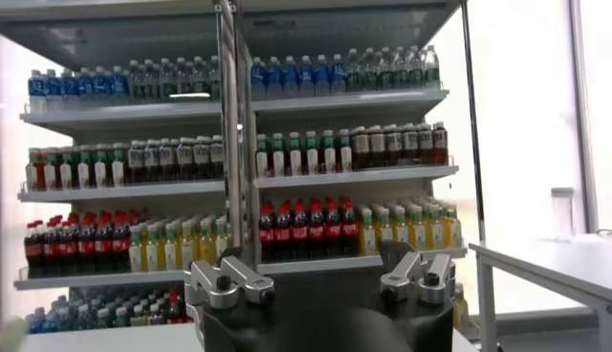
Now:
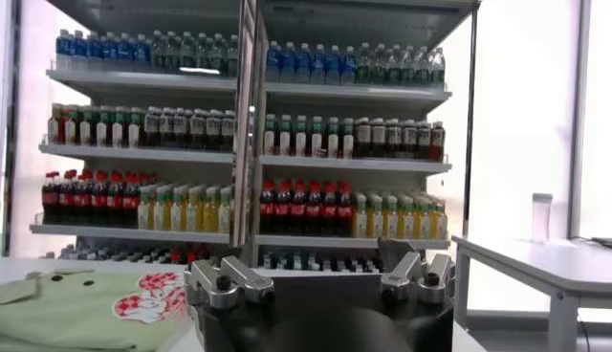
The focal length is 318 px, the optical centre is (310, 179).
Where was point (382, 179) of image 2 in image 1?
[386, 189]
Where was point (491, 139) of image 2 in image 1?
[494, 133]
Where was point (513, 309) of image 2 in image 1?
[541, 309]
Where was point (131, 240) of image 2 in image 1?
[126, 285]
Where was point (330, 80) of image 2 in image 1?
[320, 92]
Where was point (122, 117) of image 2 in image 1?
[104, 154]
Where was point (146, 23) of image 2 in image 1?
[122, 53]
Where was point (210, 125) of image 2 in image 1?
[198, 153]
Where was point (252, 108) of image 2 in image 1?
[241, 130]
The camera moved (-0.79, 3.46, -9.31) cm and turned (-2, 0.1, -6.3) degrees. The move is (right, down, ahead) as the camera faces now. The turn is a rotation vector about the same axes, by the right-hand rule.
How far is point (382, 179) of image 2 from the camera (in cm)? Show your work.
In image 1: (386, 189)
Lens distortion: small
Corrected for the turn = (386, 189) rotated by (2, -0.1, 6.3) degrees = (384, 186)
Parallax in y = 186 - 179 = 7 px, too small to triangulate
Depth by eye: about 175.4 cm
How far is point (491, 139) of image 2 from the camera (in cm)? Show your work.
In image 1: (494, 133)
Lens distortion: small
Corrected for the turn = (494, 133) rotated by (2, -0.1, 6.3) degrees = (499, 142)
Parallax in x = 499 - 491 = 8 px, too small to triangulate
Depth by eye: about 198.2 cm
